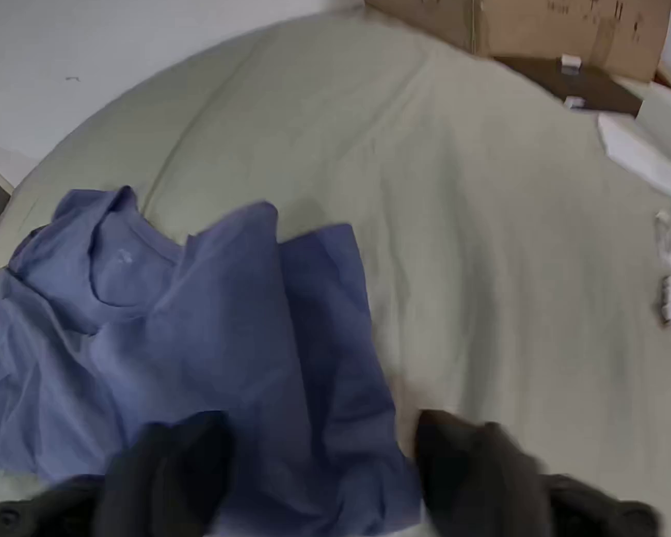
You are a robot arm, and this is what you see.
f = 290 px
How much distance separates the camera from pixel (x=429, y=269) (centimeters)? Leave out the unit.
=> 15.0
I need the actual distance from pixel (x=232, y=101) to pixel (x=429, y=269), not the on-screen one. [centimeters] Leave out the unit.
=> 32.8
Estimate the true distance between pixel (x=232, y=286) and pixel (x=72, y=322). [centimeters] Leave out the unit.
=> 15.8
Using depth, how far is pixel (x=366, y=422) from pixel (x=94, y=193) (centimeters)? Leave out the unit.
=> 30.7
